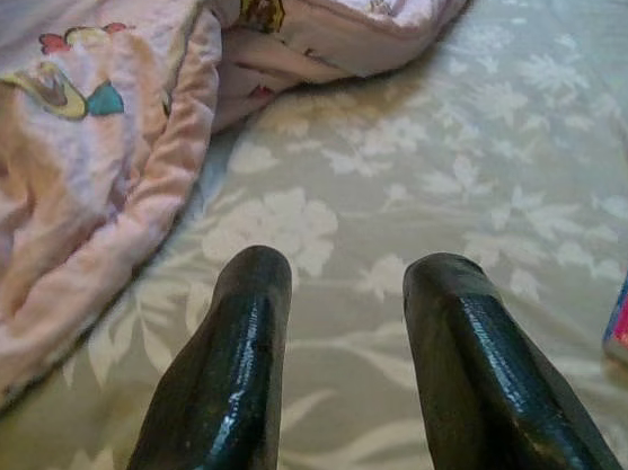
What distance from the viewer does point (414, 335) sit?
9.6 cm

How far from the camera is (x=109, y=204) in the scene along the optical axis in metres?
0.33

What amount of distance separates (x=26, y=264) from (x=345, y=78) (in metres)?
0.37

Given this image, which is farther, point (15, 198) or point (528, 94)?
point (528, 94)

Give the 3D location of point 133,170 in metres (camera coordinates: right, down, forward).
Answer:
(-0.139, -0.049, 0.351)

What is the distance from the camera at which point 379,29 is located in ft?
1.51

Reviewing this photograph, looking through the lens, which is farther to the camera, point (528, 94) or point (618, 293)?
point (528, 94)

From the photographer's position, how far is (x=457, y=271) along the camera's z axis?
0.09 m

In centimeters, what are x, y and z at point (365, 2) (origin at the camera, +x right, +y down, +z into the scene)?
(6.3, -28.2, 55.8)

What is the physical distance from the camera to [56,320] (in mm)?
270

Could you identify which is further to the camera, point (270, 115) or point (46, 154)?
point (270, 115)

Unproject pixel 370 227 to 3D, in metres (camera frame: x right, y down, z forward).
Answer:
(0.044, -0.006, 0.355)

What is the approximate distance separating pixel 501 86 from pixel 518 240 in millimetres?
236

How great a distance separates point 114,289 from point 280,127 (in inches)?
8.82

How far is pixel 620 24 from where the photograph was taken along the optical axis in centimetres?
61.3

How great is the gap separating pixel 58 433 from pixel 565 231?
0.38 m

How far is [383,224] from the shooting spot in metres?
0.36

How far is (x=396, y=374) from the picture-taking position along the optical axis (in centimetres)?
27.0

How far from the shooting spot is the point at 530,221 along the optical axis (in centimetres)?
36.2

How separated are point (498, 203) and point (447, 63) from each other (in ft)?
0.79

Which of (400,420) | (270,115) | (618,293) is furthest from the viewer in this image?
(270,115)

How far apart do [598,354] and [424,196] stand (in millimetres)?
171

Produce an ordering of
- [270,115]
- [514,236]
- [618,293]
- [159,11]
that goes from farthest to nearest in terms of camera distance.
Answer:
[159,11] > [270,115] > [514,236] > [618,293]
